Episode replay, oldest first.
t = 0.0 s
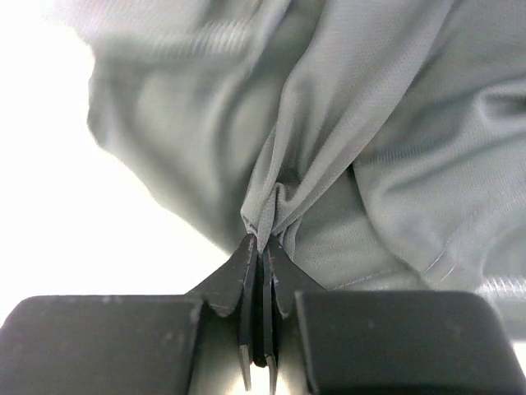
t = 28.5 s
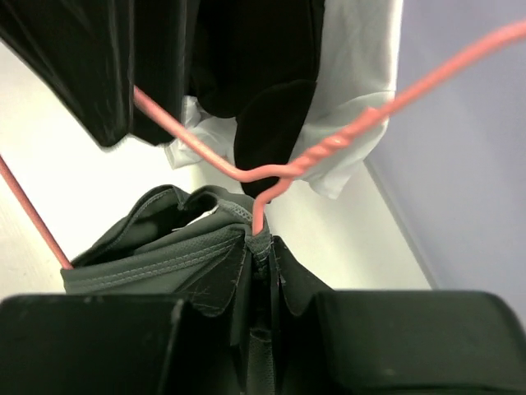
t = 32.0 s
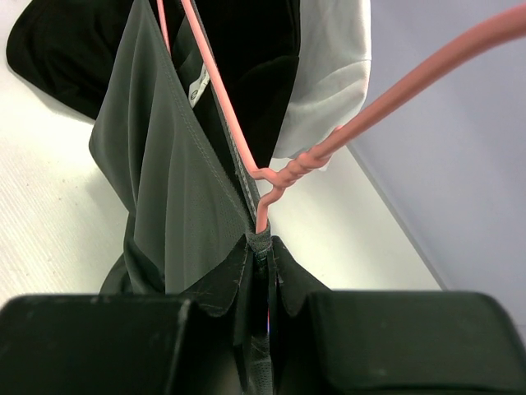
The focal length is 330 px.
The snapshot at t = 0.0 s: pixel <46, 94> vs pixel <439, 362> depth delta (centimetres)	15.6
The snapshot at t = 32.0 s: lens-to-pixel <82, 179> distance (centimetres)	43.3
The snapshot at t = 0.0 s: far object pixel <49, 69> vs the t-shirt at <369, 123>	pixel <49, 69>
